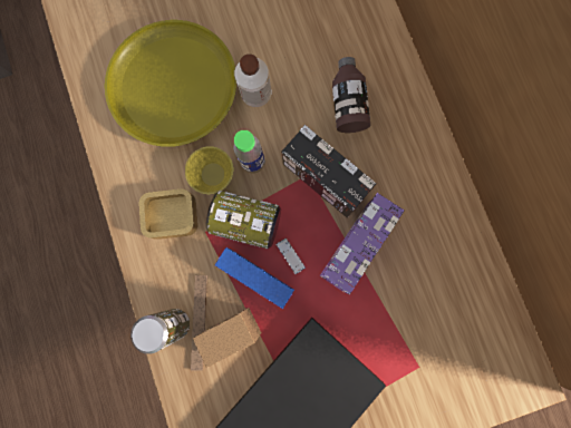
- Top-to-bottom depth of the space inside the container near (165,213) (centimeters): 2.4 cm
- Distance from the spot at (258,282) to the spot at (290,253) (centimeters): 8.0 cm
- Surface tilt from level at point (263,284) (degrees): 0 degrees
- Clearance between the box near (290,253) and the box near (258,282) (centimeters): 2.3 cm
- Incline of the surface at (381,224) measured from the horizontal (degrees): 0 degrees
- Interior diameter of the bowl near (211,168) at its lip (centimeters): 7.7 cm
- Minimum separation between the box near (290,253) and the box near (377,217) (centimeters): 2.8 cm
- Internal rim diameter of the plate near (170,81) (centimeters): 22.8 cm
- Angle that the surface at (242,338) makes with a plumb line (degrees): 90 degrees
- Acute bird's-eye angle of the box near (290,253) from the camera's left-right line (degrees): 57 degrees
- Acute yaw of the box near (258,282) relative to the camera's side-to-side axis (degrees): 32 degrees
